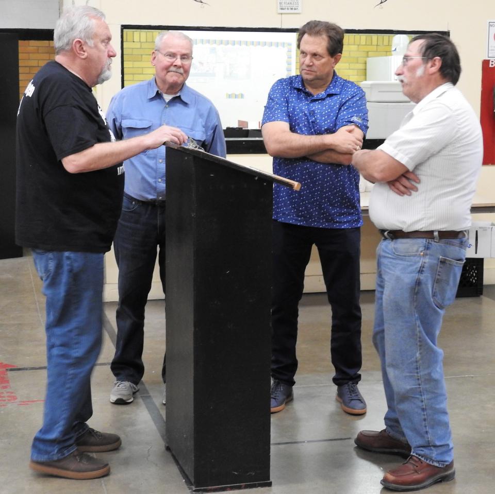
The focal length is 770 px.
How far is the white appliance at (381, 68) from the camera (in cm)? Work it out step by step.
Edges: (366, 62), (400, 62)
True size ≈ 27.7 cm
Size in the image = 400 - 366 = 34 px
Distance from the camera = focal length · true size / size in the image = 770 · 27.7 / 34 = 627.3 cm
